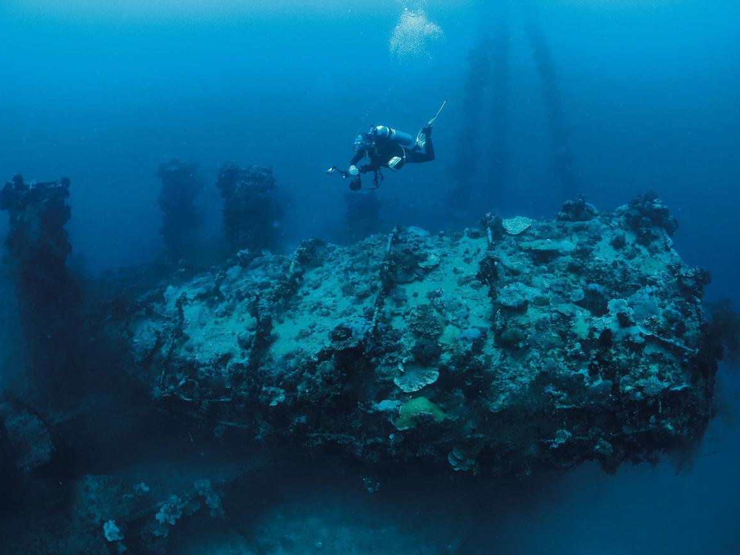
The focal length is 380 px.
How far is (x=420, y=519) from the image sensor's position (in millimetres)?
7666

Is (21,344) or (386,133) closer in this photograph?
(386,133)

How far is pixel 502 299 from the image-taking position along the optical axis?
600 cm

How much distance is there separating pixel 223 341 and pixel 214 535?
4.02m

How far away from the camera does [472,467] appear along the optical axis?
5098 mm

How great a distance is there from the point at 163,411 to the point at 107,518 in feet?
6.75

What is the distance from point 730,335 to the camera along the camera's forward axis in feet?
22.0

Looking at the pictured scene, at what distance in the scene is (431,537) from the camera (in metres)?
7.49

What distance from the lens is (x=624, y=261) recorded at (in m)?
7.07

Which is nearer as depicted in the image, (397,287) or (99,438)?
(397,287)

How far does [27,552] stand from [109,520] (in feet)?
7.00

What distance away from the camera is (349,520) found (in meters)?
7.61

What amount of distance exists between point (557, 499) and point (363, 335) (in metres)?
9.30

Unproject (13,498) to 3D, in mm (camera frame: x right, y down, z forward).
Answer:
(-7014, 4342, 7784)

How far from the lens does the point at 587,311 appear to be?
6.01 m

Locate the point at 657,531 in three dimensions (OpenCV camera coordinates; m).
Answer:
(11.68, 10.29, 15.18)

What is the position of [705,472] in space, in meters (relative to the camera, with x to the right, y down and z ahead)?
(18.32, 10.62, 20.35)

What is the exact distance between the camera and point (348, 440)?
18.2 ft

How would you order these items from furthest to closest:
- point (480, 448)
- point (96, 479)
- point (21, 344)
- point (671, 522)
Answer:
point (671, 522) > point (21, 344) > point (96, 479) > point (480, 448)

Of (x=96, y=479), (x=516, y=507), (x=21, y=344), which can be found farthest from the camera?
(x=21, y=344)

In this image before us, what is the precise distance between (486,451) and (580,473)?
32.0 ft

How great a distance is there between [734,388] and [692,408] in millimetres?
10075
